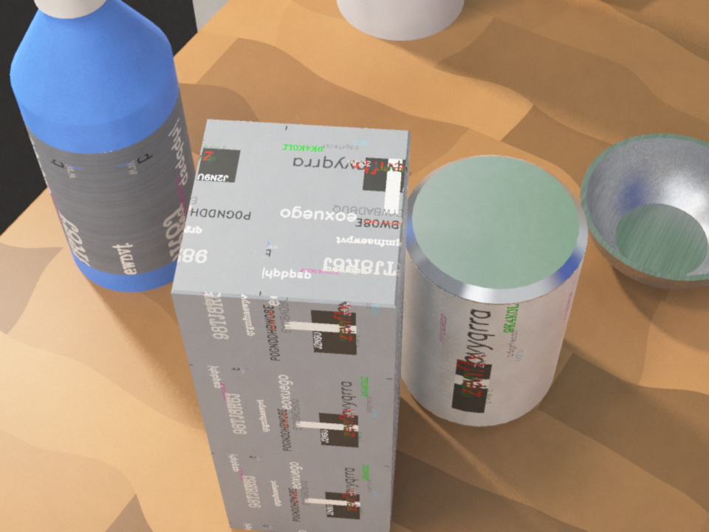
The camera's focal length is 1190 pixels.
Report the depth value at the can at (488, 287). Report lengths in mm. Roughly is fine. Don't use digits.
Four hundred fifty-two millimetres

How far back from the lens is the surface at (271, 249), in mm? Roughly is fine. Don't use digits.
Three hundred seventy millimetres

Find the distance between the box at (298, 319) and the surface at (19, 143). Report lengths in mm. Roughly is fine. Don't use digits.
Six hundred eighty-six millimetres

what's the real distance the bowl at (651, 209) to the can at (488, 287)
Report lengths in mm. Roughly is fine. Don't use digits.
One hundred eighty-seven millimetres

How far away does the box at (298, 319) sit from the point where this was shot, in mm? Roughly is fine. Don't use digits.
Three hundred sixty-eight millimetres

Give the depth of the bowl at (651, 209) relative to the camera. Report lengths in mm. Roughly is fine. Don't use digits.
Six hundred five millimetres

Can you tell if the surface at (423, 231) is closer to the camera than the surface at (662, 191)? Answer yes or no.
Yes

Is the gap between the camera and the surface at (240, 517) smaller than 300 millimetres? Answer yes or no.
No

